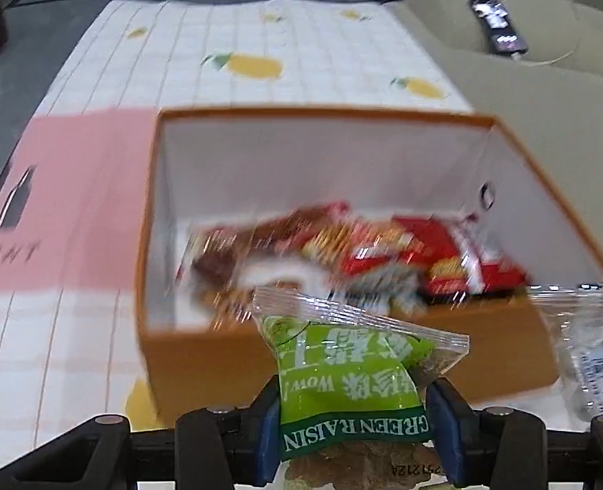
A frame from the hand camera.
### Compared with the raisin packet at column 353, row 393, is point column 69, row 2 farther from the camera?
Yes

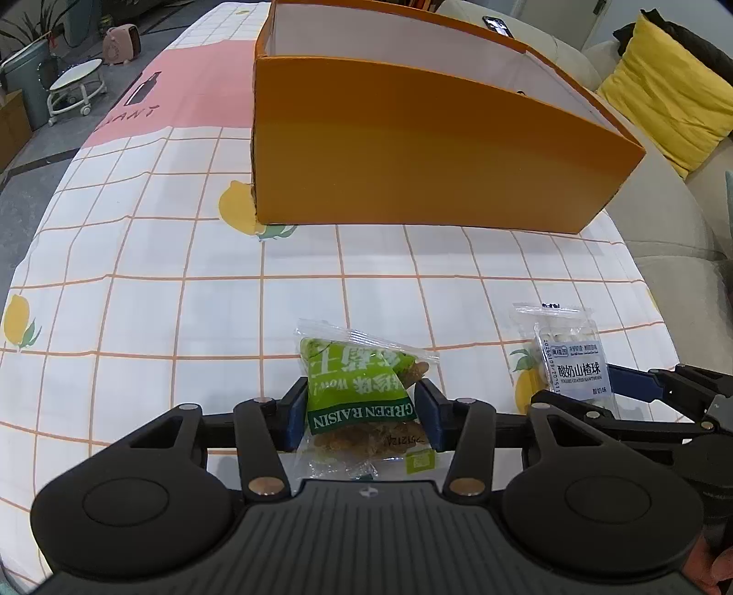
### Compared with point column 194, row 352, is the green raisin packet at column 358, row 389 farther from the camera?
No

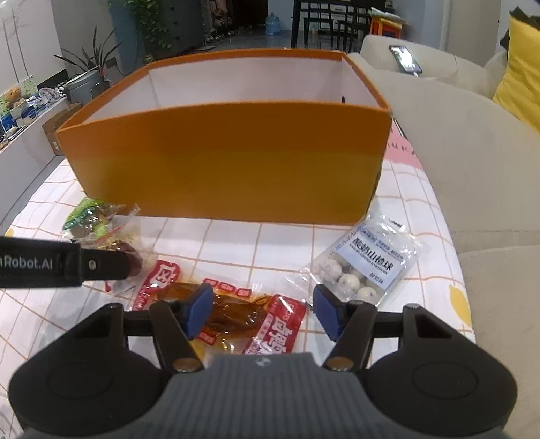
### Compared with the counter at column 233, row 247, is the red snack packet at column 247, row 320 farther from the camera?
No

